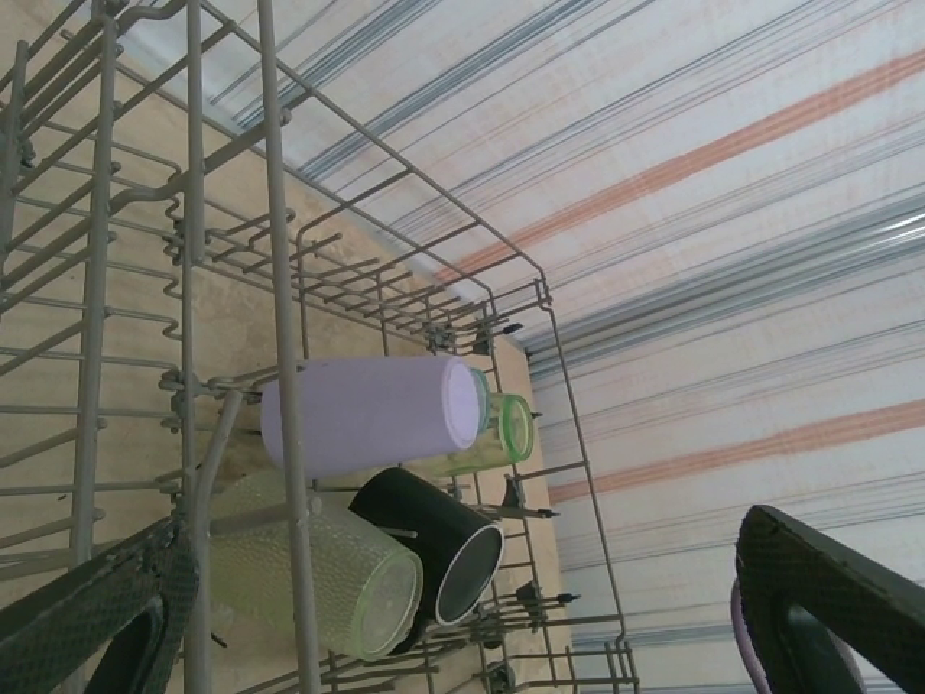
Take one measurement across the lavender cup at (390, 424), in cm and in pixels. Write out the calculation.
Physical size ≈ 6.8 cm
Edges: (386, 358), (393, 463)
Size in the image = √((393 − 386)² + (463 − 358)²) = 105 px
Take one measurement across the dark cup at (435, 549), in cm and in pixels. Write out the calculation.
Physical size ≈ 10.9 cm
Edges: (411, 473), (458, 622)
Size in the image = √((458 − 411)² + (622 − 473)²) = 156 px
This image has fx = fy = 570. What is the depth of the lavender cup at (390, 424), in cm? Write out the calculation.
Distance = focal length × physical size ÷ size in the image = 570 × 6.8 ÷ 105 = 36.9 cm
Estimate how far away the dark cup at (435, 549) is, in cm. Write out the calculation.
Distance = focal length × physical size ÷ size in the image = 570 × 10.9 ÷ 156 = 39.8 cm
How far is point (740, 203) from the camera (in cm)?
74.6
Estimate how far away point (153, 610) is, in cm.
8.3
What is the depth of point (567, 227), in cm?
76.4
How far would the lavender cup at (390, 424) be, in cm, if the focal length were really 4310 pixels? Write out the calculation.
Distance = focal length × physical size ÷ size in the image = 4310 × 6.8 ÷ 105 = 279.1 cm
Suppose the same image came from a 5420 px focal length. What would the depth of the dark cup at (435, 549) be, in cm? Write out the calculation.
Distance = focal length × physical size ÷ size in the image = 5420 × 10.9 ÷ 156 = 378.7 cm
